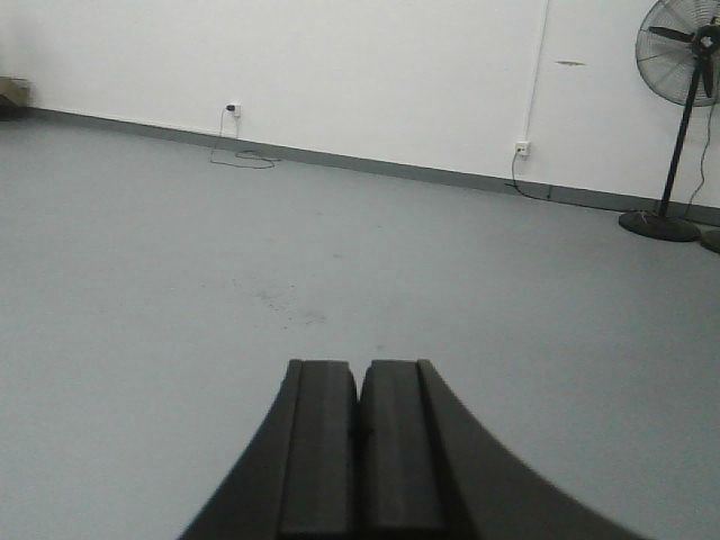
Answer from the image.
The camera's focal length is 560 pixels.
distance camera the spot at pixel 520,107 339cm.
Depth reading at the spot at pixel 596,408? 157cm.
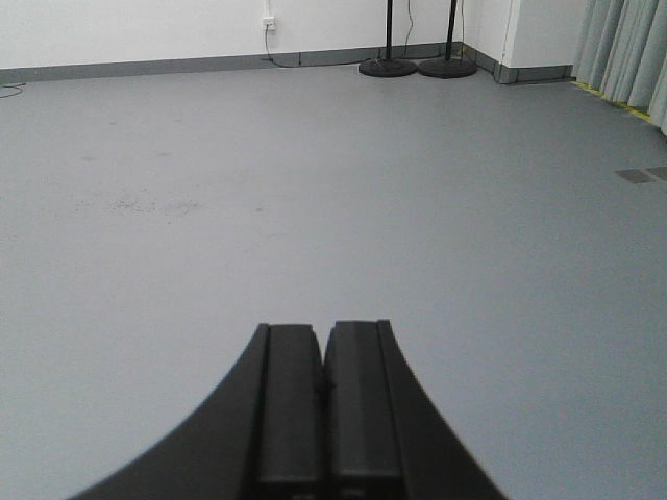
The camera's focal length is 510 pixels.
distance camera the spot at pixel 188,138 256cm.
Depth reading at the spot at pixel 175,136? 257cm.
